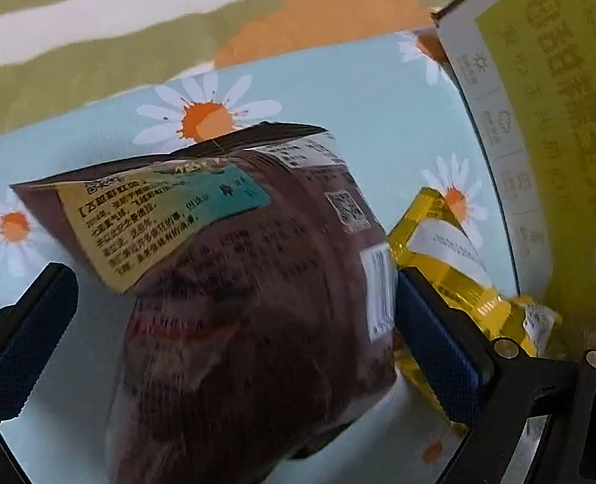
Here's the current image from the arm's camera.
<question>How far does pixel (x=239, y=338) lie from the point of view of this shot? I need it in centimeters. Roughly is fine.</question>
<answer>7</answer>
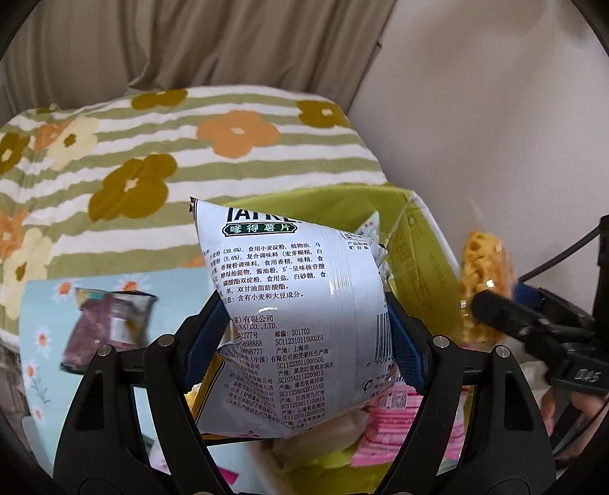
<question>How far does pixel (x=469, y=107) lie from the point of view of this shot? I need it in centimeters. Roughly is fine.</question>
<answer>56</answer>
